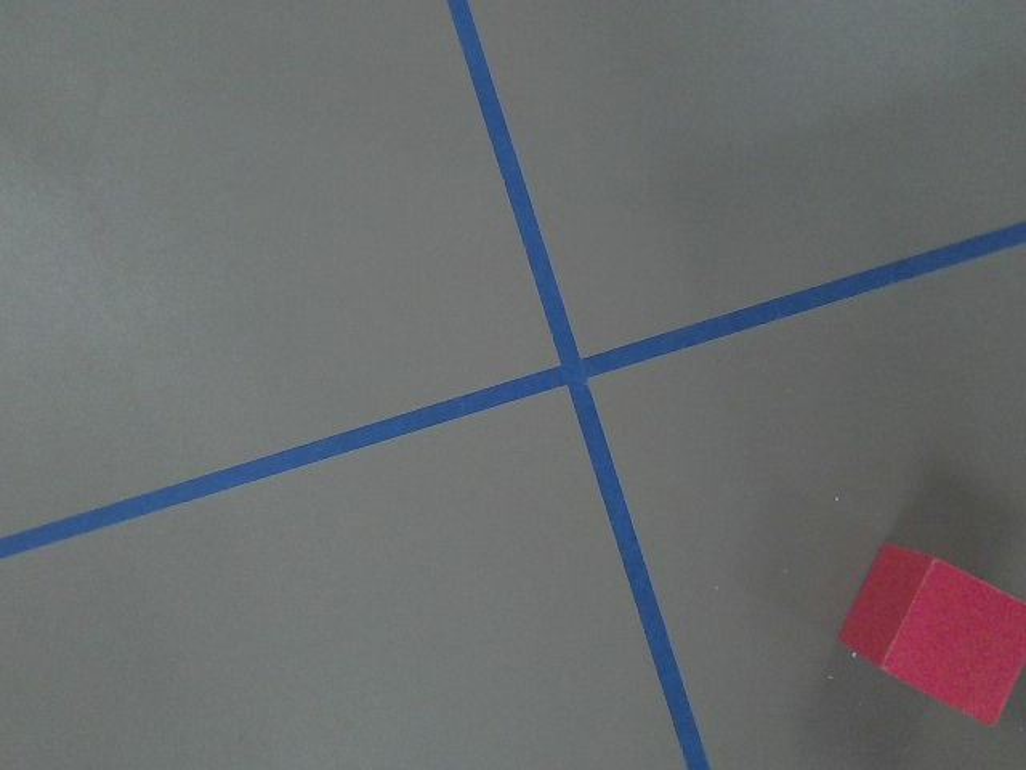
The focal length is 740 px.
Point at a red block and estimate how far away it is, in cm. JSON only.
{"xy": [927, 621], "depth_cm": 30.1}
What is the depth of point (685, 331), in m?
0.366
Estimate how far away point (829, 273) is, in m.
0.364
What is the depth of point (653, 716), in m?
0.353
